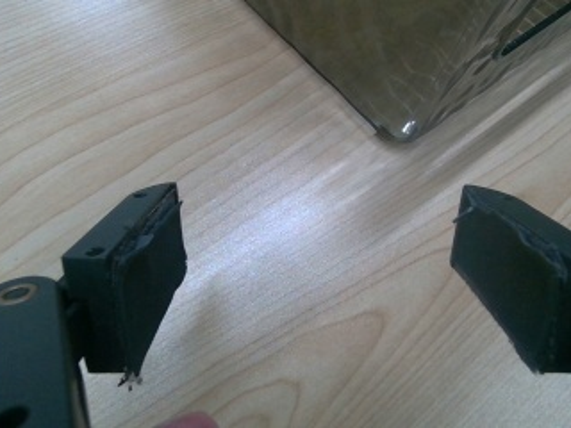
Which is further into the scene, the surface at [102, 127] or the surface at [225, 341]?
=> The surface at [102, 127] is further.
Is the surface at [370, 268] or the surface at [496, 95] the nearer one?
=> The closer one is the surface at [370, 268].
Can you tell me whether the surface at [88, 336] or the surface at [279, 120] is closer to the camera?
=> The nearer one is the surface at [88, 336].
